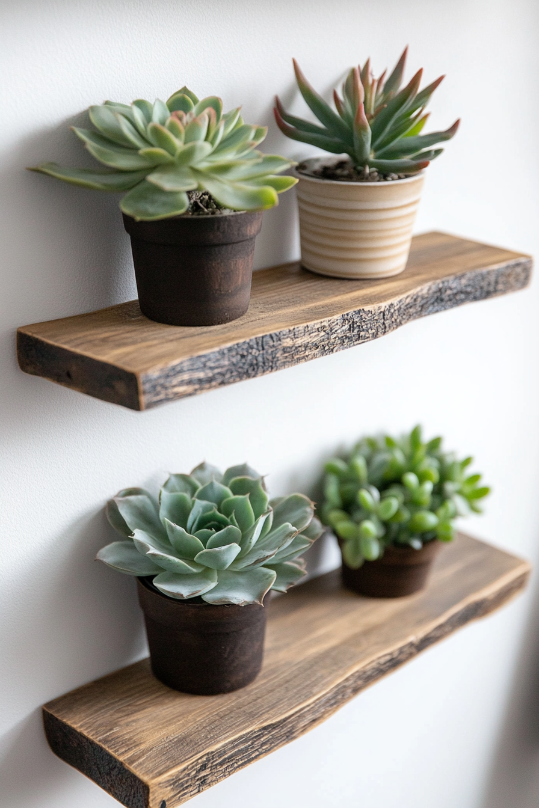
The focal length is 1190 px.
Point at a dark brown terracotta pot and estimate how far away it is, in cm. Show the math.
Pixel: (194, 266)
Opposite edges: (136, 277), (252, 255)
Span in pixels = sqrt((252 - 136)^2 + (277 - 255)^2) = 118 px
Real span: about 8.4 cm
Depth = focal length * real span / span in pixels = 1190 * 8.4 / 118 = 84.7 cm
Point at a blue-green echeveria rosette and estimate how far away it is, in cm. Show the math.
Pixel: (176, 157)
Opposite edges: (30, 169), (292, 164)
Span in pixels = sqrt((292 - 30)^2 + (169 - 164)^2) = 262 px
Real span: about 18.0 cm
Depth = focal length * real span / span in pixels = 1190 * 18.0 / 262 = 81.8 cm
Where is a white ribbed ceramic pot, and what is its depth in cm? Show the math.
Pixel: (357, 225)
Opposite edges: (301, 226), (412, 223)
Span in pixels = sqrt((412 - 301)^2 + (226 - 223)^2) = 111 px
Real span: about 9.1 cm
Depth = focal length * real span / span in pixels = 1190 * 9.1 / 111 = 97.6 cm
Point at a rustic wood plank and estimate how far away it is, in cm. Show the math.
Pixel: (263, 330)
Opposite edges: (25, 370), (530, 265)
Span in pixels = sqrt((530 - 25)^2 + (370 - 265)^2) = 516 px
Real span: about 37.8 cm
Depth = focal length * real span / span in pixels = 1190 * 37.8 / 516 = 87.2 cm
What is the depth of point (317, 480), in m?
1.15
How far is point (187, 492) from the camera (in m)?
0.97
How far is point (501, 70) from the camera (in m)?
1.17
